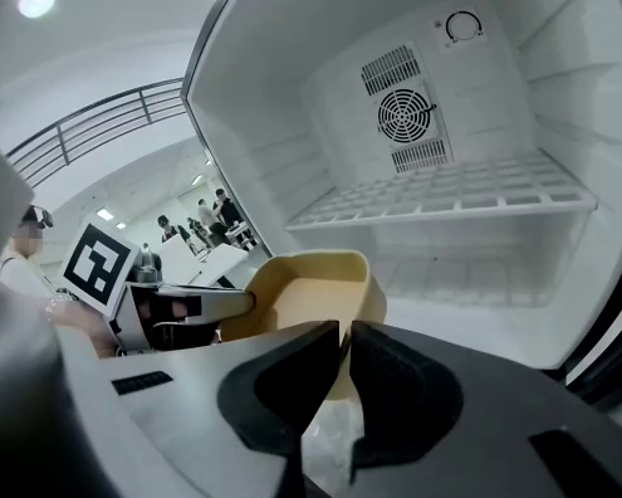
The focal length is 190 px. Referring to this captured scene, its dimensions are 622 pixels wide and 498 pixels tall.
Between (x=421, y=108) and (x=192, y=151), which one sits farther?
(x=192, y=151)

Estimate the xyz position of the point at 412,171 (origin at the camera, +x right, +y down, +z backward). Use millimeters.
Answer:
(160, -123, -257)

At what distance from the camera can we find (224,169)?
244 millimetres

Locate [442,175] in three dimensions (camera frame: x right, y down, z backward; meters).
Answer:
(0.163, -0.091, -0.189)

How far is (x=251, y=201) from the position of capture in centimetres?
27.3

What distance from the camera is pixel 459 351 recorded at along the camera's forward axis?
0.195 feet

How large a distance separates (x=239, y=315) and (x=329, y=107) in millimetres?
352

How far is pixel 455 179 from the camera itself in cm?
16.4

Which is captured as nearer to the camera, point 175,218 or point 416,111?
point 416,111

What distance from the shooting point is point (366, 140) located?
286mm

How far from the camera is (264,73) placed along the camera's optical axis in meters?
0.217

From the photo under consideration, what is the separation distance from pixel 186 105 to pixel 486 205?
1.210ft

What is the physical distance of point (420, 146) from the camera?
23.3 centimetres

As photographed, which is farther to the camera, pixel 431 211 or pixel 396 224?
pixel 396 224

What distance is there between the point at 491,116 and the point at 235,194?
366mm

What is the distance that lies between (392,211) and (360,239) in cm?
25.1

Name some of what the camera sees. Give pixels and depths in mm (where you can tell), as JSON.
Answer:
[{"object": "wire shelf", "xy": [456, 196]}, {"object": "container", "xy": [307, 292], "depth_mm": 203}]

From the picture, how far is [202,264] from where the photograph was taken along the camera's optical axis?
1298 mm
